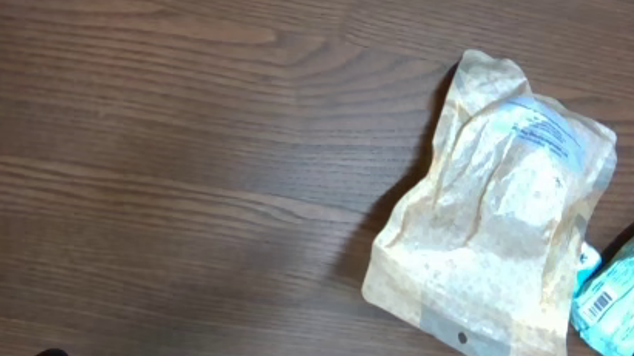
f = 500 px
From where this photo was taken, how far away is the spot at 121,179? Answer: 35.9 centimeters
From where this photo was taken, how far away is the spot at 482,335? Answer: 32.1 centimeters
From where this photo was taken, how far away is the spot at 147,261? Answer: 35.7 centimeters
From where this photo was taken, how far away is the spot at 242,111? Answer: 37.2 centimeters
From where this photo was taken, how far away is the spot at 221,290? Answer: 36.2 centimeters
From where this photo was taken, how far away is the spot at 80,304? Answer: 35.0 centimeters
